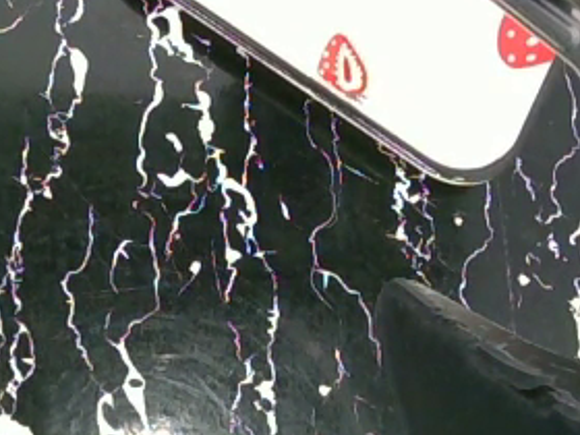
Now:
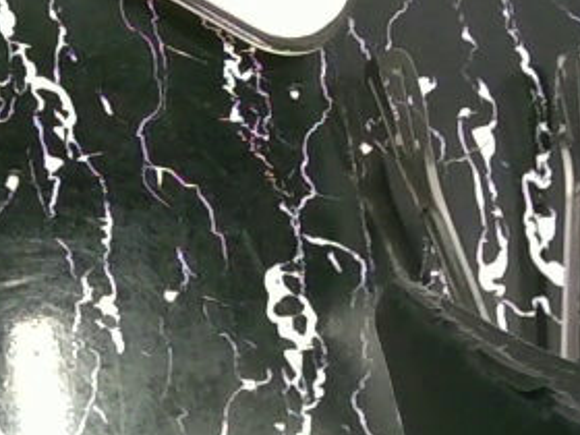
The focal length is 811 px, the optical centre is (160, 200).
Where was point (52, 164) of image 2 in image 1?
[232, 256]
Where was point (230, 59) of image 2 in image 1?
[401, 182]
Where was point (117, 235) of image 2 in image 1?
[281, 327]
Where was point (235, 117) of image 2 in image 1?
[400, 235]
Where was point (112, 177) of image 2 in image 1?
[283, 274]
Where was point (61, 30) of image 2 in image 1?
[252, 140]
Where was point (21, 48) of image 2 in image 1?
[216, 152]
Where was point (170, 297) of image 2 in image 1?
[324, 391]
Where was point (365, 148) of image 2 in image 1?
[523, 279]
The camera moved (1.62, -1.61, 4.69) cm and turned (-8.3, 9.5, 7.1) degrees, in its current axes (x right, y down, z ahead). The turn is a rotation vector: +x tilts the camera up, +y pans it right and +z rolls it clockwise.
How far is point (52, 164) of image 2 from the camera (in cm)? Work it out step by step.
In image 1: (232, 256)
Lens distortion: small
Without the rotation = (232, 256) rotated by (8.3, -9.5, -7.1) degrees = (96, 137)
Disparity in x = 96 - 52 = 44 px
Pixels from centre = 96 - 160 = -64 px
Depth = (focal length · move right - pixels from centre · move ahead) / disparity = (811 · 1.62 - (-64) · 4.69) / 44 = (1313.82 - (-300.16)) / 44 = 1613.98 / 44 = 36.7 cm
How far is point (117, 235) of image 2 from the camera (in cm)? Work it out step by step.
In image 1: (281, 327)
Lens distortion: small
Without the rotation = (281, 327) rotated by (8.3, -9.5, -7.1) degrees = (152, 200)
Disparity in x = 152 - 117 = 35 px
Pixels from centre = 152 - 160 = -8 px
Depth = (focal length · move right - pixels from centre · move ahead) / disparity = (811 · 1.62 - (-8) · 4.69) / 35 = (1313.82 - (-37.52)) / 35 = 1351.34 / 35 = 38.6 cm
